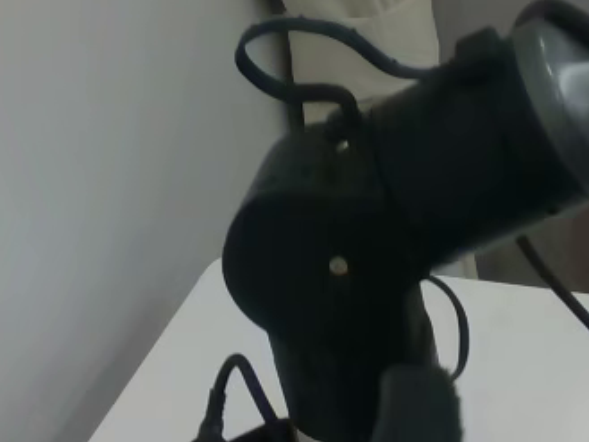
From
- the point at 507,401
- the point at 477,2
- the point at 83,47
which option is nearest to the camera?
the point at 507,401

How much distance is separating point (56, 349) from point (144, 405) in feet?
0.617

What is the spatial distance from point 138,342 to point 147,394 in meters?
0.310

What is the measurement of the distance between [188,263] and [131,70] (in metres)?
0.302

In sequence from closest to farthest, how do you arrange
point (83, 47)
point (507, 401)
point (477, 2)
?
point (507, 401) → point (83, 47) → point (477, 2)

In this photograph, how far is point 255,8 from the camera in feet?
5.066

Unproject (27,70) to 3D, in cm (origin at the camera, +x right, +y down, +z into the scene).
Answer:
(-25.7, -14.6, 106.7)

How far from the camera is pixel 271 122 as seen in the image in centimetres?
165.1

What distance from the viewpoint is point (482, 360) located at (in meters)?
0.919

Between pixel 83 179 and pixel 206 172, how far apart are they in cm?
30.6

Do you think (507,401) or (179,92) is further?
(179,92)

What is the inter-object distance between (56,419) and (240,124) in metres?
0.529

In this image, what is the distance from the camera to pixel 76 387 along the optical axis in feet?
3.996

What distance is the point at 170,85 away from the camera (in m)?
1.342

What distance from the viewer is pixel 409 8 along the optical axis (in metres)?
1.576

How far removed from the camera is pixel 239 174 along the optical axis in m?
1.559

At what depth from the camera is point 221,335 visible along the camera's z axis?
107.3cm

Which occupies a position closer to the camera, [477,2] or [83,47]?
[83,47]

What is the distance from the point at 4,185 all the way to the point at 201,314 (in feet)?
0.750

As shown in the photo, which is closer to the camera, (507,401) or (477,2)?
(507,401)

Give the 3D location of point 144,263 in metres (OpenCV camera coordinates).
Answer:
(-0.181, 0.052, 1.330)

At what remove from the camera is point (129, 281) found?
4.270ft

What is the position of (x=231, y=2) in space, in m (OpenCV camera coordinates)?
(-0.084, -0.295, 1.473)
